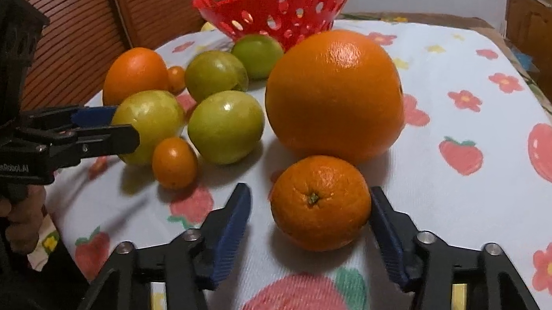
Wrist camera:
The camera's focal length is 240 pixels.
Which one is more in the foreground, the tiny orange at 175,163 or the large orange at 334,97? the large orange
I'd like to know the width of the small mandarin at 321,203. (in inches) 1.7 inches
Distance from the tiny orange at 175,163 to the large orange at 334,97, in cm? 10.8 centimeters
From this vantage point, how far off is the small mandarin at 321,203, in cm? 9.1 centimeters
